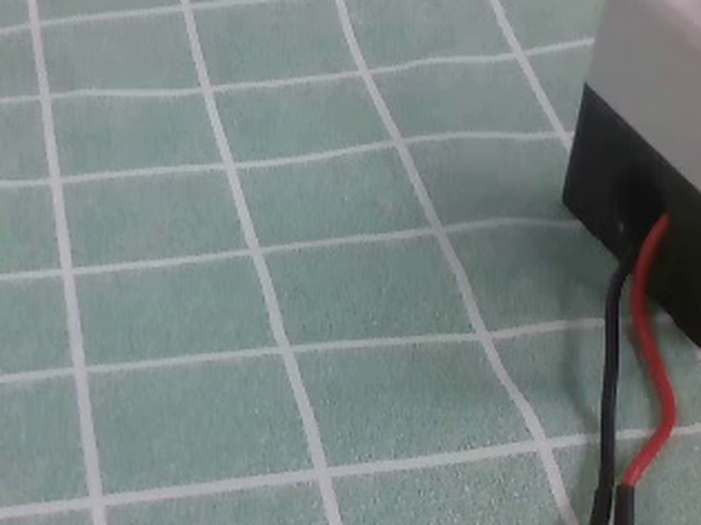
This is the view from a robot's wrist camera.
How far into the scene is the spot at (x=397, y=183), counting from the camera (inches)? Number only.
14.6
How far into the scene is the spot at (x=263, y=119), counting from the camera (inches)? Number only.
15.4
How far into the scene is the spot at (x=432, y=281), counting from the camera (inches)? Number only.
13.4
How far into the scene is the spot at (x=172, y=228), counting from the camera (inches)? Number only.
13.8
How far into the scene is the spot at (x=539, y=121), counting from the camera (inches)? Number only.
15.6
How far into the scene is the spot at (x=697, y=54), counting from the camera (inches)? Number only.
12.2
